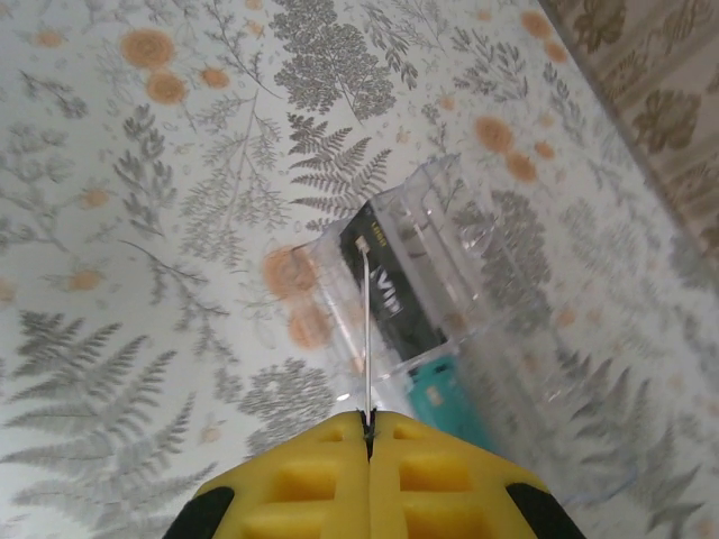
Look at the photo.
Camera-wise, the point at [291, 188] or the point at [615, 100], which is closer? Closer: the point at [291, 188]
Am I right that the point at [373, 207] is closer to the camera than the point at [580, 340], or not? yes
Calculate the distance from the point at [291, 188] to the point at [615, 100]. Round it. I'd say 40 cm.
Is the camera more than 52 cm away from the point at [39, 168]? no
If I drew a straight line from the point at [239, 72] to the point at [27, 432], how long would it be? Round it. Around 29 cm.
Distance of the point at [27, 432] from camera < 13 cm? no
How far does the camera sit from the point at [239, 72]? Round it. I'd estimate 36 cm.
